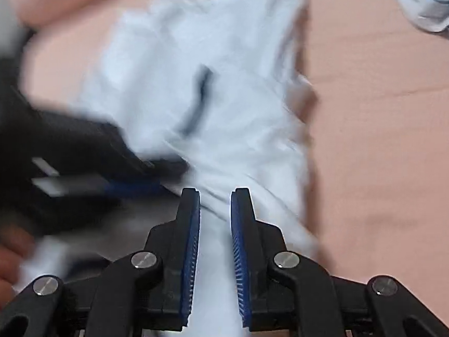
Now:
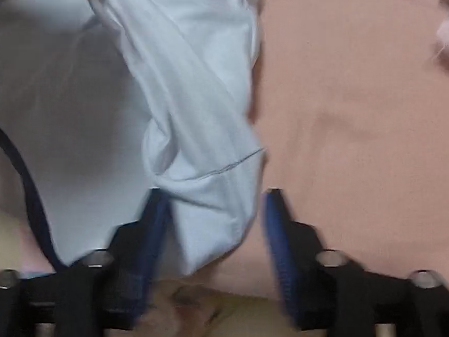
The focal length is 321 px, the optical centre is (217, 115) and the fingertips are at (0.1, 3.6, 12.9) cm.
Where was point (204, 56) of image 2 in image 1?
[262, 195]
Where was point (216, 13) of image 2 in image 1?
[268, 157]
